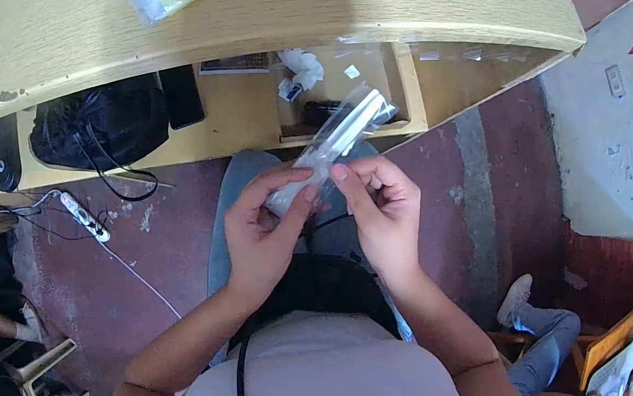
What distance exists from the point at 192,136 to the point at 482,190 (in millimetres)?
1183

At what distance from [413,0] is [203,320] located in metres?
0.356

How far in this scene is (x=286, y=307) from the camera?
16.99 inches

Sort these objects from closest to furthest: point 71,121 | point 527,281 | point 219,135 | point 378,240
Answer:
point 378,240 → point 71,121 → point 219,135 → point 527,281

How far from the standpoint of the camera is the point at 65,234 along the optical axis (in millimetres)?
1105

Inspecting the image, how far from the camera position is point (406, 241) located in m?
0.288

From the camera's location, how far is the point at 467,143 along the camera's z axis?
1.332 meters

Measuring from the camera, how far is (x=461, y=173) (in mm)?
1316

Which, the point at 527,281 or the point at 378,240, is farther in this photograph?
the point at 527,281

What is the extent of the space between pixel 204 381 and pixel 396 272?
0.649ft

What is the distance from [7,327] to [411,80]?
1766 millimetres

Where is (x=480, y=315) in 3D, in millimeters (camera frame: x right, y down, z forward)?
(735, 523, 1281)

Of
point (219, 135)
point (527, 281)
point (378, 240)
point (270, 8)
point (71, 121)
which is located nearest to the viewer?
point (270, 8)

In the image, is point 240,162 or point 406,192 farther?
point 240,162

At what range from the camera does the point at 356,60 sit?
2.298 feet

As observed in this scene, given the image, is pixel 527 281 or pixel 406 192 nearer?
pixel 406 192

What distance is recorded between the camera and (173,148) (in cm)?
64.4

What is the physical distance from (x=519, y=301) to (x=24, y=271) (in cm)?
223.8

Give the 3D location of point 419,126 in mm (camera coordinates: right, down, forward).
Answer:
(239, -161, 726)

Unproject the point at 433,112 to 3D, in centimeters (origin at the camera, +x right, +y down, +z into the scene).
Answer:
(26.1, -18.3, 68.0)

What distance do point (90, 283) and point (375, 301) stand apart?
1.278 metres

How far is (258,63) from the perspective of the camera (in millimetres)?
683

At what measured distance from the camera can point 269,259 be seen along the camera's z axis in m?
0.289
